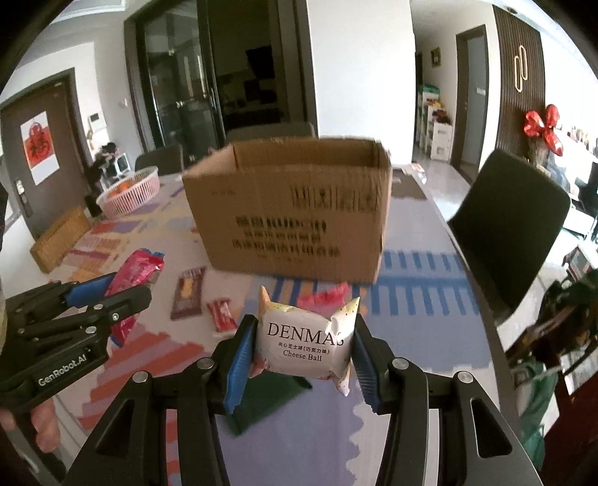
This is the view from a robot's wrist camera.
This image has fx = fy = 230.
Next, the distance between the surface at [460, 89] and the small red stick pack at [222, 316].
around 375.6 cm
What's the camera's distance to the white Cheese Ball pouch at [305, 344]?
around 9.6 cm
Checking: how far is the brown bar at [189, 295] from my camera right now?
around 28.7 cm
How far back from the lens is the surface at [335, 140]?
around 30.2 cm
